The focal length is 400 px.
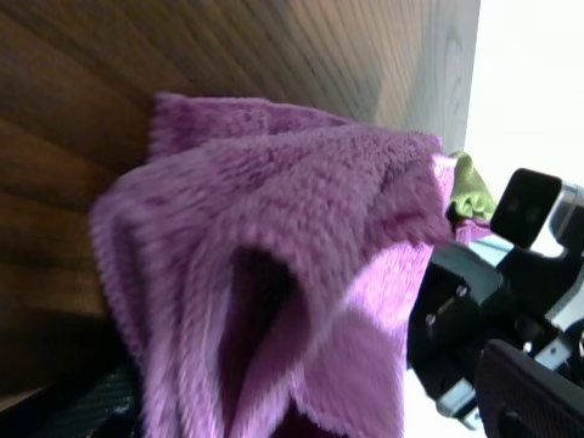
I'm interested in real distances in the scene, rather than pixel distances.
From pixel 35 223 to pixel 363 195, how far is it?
63 mm

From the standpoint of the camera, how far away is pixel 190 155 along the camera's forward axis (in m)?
0.082

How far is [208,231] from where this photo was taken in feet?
0.246

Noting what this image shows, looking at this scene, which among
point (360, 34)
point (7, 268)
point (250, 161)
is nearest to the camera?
point (7, 268)

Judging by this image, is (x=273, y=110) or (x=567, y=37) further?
(x=567, y=37)

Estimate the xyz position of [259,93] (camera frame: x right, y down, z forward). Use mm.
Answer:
(-9, -35, 110)

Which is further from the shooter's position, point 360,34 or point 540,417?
point 360,34

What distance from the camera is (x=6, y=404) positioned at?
72 millimetres

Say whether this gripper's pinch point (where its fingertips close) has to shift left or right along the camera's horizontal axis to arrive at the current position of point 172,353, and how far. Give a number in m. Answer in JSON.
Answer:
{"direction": "left", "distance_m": 0.026}

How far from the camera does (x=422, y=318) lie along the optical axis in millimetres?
199

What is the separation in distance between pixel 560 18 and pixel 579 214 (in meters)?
0.368

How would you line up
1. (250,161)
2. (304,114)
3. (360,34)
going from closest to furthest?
(250,161) < (304,114) < (360,34)

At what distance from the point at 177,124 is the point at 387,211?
0.171 feet

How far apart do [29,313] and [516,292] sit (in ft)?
0.692

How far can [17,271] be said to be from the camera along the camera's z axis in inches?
2.59

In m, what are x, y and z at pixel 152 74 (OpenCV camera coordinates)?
(-0.027, -0.028, 0.077)

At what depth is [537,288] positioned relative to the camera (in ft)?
0.647

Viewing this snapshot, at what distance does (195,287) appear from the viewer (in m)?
0.072

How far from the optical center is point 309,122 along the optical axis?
11.4 centimetres

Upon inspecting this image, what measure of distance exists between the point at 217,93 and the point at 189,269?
4.4 cm

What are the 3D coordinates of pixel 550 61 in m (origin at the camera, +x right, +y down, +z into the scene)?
(0.350, -0.213, 0.513)

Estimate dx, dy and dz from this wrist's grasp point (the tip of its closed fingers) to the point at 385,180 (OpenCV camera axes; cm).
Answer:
(2.0, -4.4, 0.5)

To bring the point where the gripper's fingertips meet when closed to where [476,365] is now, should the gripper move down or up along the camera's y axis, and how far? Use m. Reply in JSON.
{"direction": "down", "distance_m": 0.036}

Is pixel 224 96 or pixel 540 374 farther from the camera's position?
pixel 224 96

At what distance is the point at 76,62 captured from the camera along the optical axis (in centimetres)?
6.3

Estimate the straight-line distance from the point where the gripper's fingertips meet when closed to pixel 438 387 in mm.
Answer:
117

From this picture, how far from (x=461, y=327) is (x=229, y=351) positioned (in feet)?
0.501
